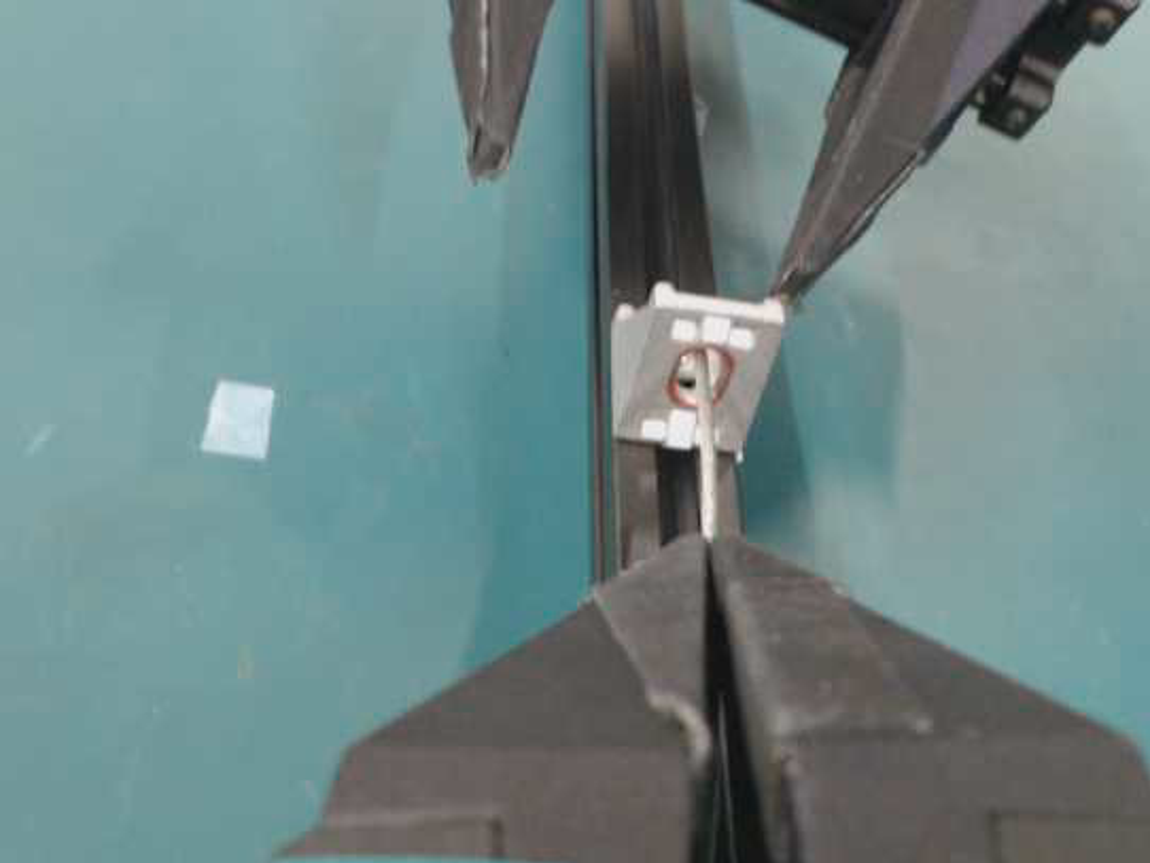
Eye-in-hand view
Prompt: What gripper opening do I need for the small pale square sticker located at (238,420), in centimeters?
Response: Around 1.1 centimeters across.

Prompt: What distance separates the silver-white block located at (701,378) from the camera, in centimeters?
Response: It's roughly 19.8 centimeters from the lens.

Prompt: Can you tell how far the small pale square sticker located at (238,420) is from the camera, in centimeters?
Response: The camera is 24.4 centimeters from the small pale square sticker located at (238,420).

